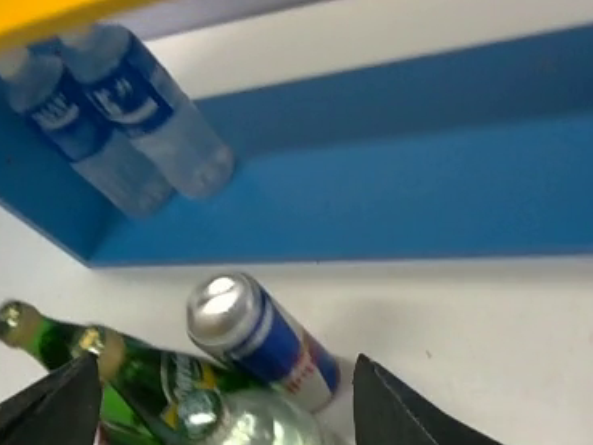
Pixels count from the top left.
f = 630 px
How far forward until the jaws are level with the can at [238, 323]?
Around 14 centimetres forward.
